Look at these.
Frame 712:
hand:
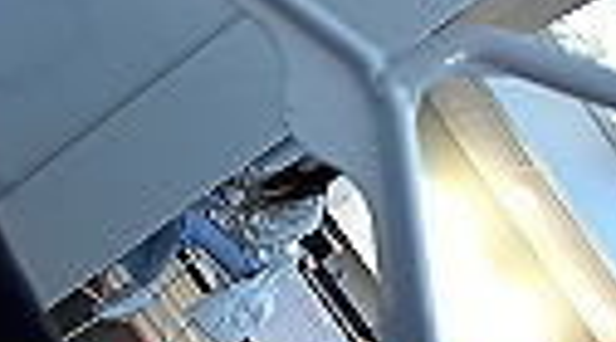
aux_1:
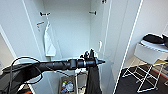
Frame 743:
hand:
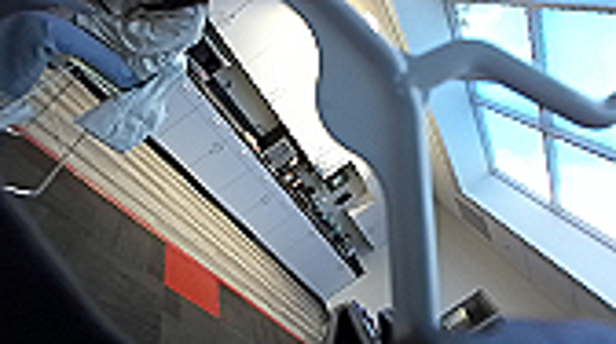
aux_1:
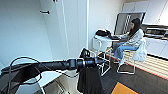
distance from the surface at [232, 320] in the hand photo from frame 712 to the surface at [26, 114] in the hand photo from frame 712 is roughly 196.3 cm
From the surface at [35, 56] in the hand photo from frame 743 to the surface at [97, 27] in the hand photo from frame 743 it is 30.2 cm.
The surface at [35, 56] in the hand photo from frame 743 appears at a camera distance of 145.1 cm.
